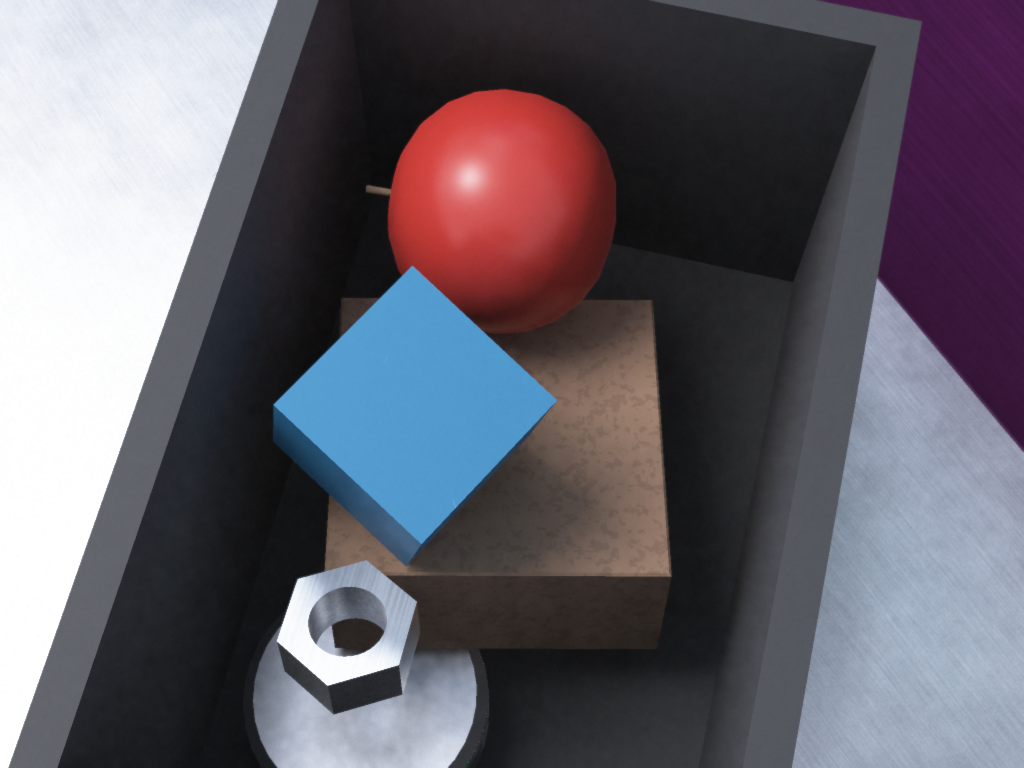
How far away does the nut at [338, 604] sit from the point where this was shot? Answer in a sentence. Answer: The distance between the lens and the nut at [338, 604] is 54.2 centimeters.
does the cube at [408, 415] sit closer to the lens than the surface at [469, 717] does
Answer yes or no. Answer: yes
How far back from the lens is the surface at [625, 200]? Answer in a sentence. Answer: The estimated depth of the surface at [625, 200] from the camera is 66.4 centimeters.
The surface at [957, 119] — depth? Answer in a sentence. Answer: Seen from the camera, the surface at [957, 119] lies at a depth of 99.1 centimeters.
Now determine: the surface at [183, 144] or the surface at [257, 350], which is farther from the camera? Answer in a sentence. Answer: Out of the surface at [183, 144] and the surface at [257, 350], the one further from the camera is the surface at [183, 144].
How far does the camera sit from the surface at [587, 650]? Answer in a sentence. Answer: The surface at [587, 650] sits 63.2 centimeters from the camera.
